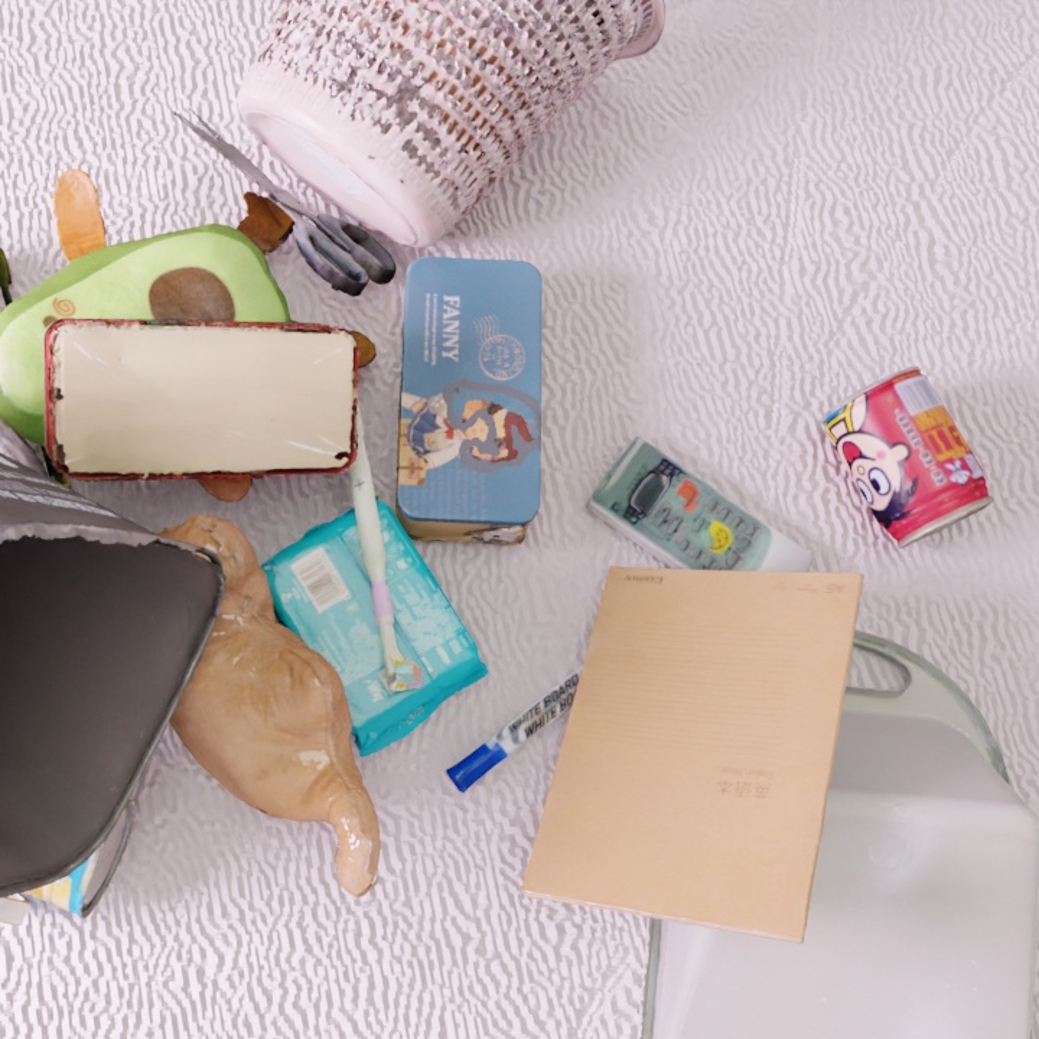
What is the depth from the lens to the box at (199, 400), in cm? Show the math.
Edges: (43, 400), (357, 400)
Real size across the line of sight ≈ 17.2 cm
Size in the image = 357 − 43 = 314 px
Focal length ≈ 1320 px
Distance = focal length × real size / size in the image = 1320 × 17.2 / 314 = 72.3 cm
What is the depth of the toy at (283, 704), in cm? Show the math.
Edges: (163, 533), (377, 854)
Real size across the line of sight ≈ 21.2 cm
Size in the image = √((377 − 163)² + (854 − 533)²) = 386 px
Distance = focal length × real size / size in the image = 1320 × 21.2 / 386 = 72.5 cm
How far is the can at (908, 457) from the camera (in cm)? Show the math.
Edges: (864, 391), (946, 525)
Real size across the line of sight ≈ 9.5 cm
Size in the image = √((946 − 864)² + (525 − 391)²) = 157 px
Distance = focal length × real size / size in the image = 1320 × 9.5 / 157 = 79.9 cm
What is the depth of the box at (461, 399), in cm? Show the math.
Edges: (477, 258), (466, 541)
Real size across the line of sight ≈ 17.4 cm
Size in the image = √((477 − 466)² + (541 − 258)²) = 283 px
Distance = focal length × real size / size in the image = 1320 × 17.4 / 283 = 81.2 cm
